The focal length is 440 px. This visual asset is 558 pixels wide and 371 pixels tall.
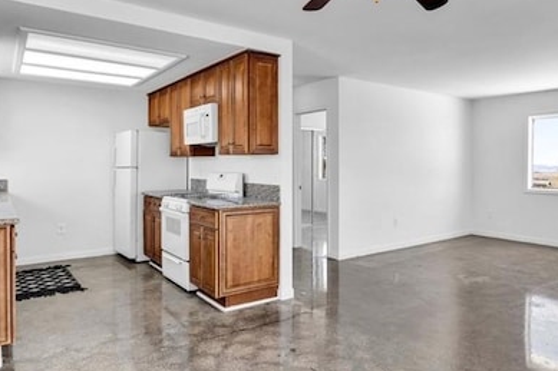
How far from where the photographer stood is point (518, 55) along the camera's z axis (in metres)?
4.44

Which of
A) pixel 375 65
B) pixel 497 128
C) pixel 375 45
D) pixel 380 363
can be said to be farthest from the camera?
pixel 497 128

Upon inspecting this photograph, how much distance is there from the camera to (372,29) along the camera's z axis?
3746 mm

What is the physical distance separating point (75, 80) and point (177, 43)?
234cm

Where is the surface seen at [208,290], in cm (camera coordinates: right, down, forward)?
(-62, 94, 400)

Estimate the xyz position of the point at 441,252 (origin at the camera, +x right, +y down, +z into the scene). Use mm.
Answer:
(2340, 968, 6152)

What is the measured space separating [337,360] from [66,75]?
171 inches

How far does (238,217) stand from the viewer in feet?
12.9

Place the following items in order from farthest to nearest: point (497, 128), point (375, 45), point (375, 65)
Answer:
point (497, 128) > point (375, 65) > point (375, 45)

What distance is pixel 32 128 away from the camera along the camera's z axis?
575 centimetres

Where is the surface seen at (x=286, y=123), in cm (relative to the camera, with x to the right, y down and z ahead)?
(8, -59, 419)

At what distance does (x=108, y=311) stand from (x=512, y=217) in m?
6.17

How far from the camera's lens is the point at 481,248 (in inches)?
251

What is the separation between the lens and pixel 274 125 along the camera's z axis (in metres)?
4.13

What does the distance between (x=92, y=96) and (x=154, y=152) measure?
1.24m

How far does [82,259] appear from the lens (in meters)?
5.94

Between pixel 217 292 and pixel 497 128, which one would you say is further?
pixel 497 128

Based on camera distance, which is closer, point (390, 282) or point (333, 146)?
point (390, 282)

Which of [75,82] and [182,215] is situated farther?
[75,82]

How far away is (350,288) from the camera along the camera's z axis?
4.49 m

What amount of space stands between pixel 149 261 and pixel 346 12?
3.85m

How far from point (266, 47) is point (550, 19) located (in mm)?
2391

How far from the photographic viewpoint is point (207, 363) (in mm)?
2861
